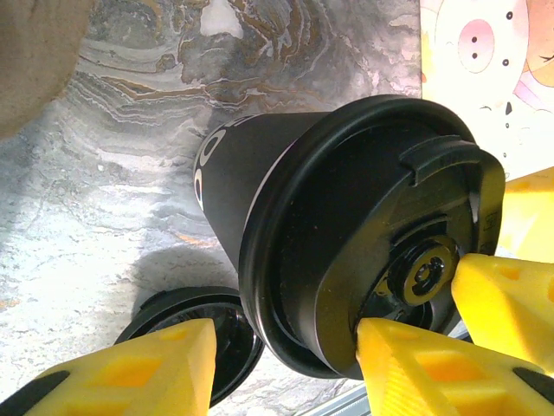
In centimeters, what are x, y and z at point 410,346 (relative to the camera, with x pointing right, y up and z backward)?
(2.7, -2.9, -7.1)

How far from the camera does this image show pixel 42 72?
0.304 feet

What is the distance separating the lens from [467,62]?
0.199 meters

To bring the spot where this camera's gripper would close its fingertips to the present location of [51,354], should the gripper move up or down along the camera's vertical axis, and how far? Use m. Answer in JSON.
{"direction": "down", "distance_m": 0.039}

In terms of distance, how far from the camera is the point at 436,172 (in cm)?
7.4

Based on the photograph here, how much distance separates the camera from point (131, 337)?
6.24 inches

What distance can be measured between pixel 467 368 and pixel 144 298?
6.50 inches

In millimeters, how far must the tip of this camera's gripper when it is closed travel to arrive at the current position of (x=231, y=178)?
54

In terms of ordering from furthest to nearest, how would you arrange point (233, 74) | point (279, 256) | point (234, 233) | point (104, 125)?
point (233, 74)
point (104, 125)
point (234, 233)
point (279, 256)

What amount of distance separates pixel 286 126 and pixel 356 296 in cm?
5.8

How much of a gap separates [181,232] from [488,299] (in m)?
0.145

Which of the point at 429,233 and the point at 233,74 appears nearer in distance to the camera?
the point at 429,233

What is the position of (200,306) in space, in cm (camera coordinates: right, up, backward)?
(-4.1, -4.9, -17.1)

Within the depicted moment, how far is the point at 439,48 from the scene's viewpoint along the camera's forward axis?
0.212 metres

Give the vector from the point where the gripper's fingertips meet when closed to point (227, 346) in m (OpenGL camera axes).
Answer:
(-0.035, -0.051, -0.118)

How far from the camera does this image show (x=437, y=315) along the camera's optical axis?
0.351 feet

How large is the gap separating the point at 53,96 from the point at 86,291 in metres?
0.110

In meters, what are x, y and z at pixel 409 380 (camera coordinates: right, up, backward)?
(0.023, -0.030, -0.059)

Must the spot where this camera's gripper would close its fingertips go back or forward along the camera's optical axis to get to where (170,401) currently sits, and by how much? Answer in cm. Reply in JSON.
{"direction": "back", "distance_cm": 3.2}

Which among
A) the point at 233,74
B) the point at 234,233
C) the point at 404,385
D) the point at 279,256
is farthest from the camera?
the point at 233,74

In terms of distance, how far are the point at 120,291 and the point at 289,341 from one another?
0.123 m

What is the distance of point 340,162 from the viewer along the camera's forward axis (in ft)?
0.269

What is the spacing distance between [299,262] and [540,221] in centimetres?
9.6

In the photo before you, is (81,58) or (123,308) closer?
(81,58)

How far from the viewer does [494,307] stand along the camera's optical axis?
0.285 feet

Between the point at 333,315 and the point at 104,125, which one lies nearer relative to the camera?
the point at 333,315

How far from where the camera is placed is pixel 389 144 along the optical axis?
3.15 inches
